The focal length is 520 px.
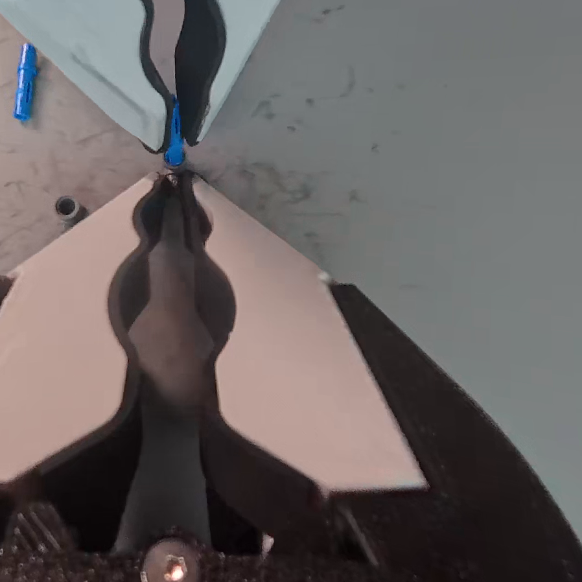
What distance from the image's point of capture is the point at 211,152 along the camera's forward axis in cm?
15.2

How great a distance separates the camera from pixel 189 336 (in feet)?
0.476

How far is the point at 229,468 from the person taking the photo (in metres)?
0.075

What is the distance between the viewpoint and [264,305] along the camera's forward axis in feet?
0.306

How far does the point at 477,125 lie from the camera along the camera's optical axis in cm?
16.7

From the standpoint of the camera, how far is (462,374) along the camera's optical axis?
0.516 feet

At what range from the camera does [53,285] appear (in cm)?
8.8

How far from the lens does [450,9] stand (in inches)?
6.73

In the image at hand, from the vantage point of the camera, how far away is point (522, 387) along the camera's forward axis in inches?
6.29

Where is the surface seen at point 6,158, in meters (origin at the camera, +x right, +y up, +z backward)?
(-0.086, 0.040, -0.140)
